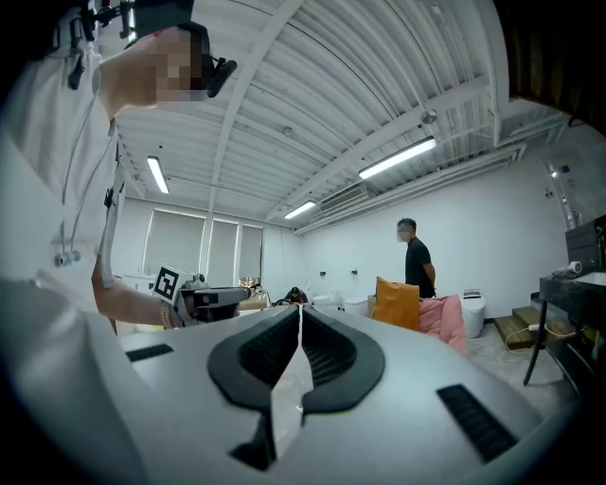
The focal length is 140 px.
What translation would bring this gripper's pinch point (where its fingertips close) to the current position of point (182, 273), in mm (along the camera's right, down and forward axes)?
(-231, 14, 123)

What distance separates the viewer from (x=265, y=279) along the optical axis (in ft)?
14.271

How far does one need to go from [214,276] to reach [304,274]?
9.739ft

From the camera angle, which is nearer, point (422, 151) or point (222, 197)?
point (422, 151)

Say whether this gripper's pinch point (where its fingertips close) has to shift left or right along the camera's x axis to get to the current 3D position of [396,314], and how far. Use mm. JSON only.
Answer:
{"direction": "right", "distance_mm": 621}

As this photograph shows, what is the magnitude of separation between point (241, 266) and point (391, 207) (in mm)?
4277

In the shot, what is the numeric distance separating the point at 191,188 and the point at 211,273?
2282 mm

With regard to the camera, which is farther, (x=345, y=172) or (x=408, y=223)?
(x=345, y=172)

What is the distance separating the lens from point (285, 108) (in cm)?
133.3

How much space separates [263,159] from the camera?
2162 millimetres

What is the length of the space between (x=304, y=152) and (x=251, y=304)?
2.864 m

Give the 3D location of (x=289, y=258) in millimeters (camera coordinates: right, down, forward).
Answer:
(-486, 665, 4942)

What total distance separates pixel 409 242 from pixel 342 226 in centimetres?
253.0

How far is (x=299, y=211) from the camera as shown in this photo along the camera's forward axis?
11.154ft

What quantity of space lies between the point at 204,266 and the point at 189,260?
43.6cm

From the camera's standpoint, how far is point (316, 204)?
3394 mm

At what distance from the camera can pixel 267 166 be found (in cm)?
232.6

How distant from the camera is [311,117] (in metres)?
1.458

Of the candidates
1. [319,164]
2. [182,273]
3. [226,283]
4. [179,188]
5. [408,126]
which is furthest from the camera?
[226,283]

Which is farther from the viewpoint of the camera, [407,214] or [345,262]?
[345,262]

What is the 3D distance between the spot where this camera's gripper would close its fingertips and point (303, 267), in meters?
5.190

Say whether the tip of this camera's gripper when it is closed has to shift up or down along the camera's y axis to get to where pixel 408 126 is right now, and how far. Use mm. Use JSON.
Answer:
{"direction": "up", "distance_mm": 1387}

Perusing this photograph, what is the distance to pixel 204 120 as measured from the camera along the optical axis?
1317mm

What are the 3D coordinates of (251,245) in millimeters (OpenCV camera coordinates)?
(-1637, 214, 4376)

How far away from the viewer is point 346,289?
11.538ft

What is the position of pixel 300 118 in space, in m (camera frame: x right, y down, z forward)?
(-0.032, -1.499, 1.481)

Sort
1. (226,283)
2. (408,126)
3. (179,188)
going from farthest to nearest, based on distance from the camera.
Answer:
(226,283) > (179,188) > (408,126)
